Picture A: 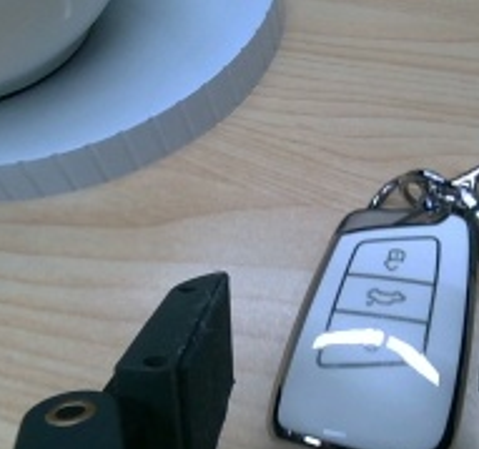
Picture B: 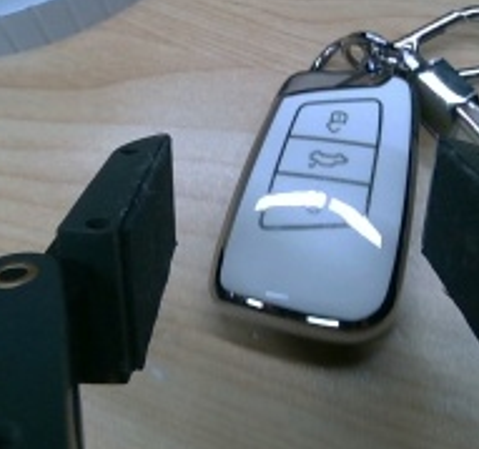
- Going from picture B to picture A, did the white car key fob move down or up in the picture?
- Down.
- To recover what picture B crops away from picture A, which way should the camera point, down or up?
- Up.
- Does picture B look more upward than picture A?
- No.
